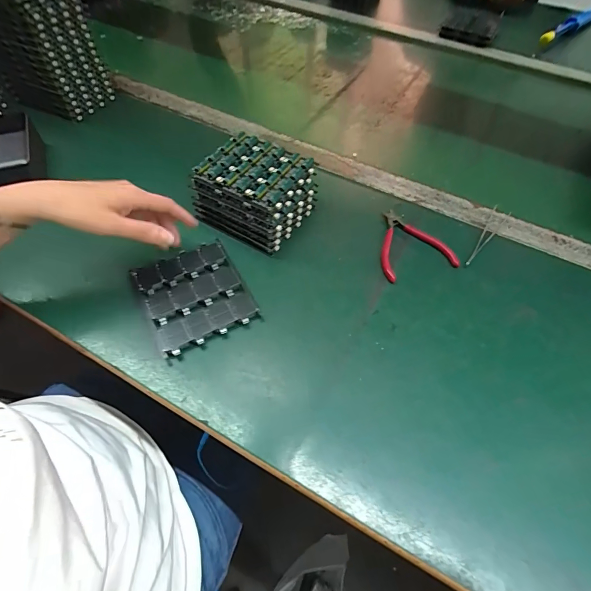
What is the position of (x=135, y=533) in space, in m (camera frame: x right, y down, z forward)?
(-0.155, 0.232, 0.348)

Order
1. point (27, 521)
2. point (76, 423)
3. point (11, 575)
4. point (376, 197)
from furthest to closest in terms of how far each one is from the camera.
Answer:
point (376, 197) > point (76, 423) > point (27, 521) > point (11, 575)

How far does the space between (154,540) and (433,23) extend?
1326 millimetres

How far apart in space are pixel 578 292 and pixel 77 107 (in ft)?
2.606

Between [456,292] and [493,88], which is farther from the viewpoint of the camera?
[493,88]

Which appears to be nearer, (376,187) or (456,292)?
(456,292)

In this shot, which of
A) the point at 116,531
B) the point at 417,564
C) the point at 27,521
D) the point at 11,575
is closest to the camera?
the point at 11,575

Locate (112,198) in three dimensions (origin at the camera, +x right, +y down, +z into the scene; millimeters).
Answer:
(-178, -95, 349)

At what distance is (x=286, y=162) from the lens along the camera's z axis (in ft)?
1.459

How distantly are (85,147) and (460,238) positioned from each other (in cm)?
61.3

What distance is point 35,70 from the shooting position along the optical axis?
1.855 ft

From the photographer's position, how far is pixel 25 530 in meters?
0.215

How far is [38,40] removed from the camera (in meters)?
0.525

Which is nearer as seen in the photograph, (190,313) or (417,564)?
(417,564)

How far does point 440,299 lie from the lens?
41.1 centimetres

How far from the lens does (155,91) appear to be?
0.670 metres

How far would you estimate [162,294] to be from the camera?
0.401 metres

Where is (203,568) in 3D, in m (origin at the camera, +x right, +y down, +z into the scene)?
(-0.110, 0.326, 0.427)

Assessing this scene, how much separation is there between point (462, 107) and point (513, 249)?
0.515 meters

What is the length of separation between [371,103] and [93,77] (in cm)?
49.7

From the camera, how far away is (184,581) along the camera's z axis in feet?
1.322

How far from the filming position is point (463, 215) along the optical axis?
1.645 ft

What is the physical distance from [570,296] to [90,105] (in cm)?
79.0
